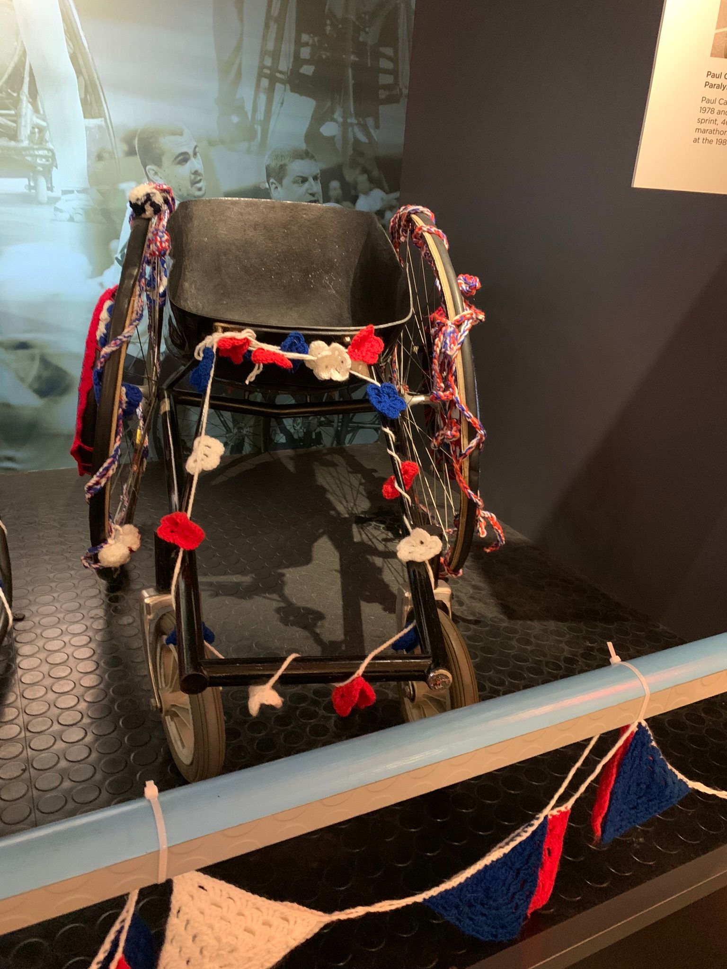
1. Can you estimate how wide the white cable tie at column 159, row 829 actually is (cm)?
0.8 centimetres or so.
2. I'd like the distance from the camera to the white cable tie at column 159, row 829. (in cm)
I'd estimate 84.6 centimetres.
